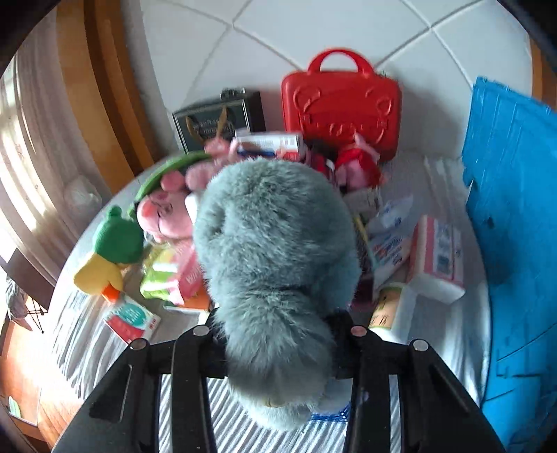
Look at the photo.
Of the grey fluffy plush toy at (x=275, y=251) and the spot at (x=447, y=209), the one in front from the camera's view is the grey fluffy plush toy at (x=275, y=251).
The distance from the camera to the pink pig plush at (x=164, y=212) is 28.3 centimeters.
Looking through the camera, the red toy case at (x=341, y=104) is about 40.9 centimeters away.
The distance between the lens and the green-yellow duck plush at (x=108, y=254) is 29.9 centimeters.
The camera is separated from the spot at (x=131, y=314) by 27.0 centimeters.
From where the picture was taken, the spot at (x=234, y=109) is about 53.1 centimeters away.
